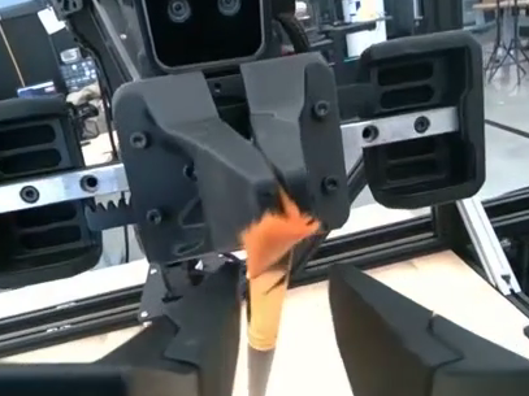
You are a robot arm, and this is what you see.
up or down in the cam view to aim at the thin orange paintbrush up
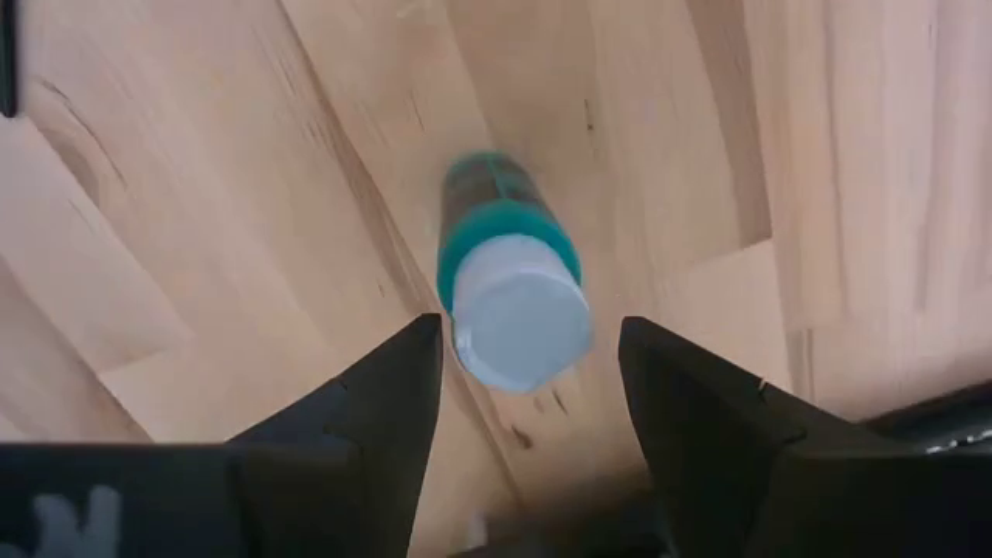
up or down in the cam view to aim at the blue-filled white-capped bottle up
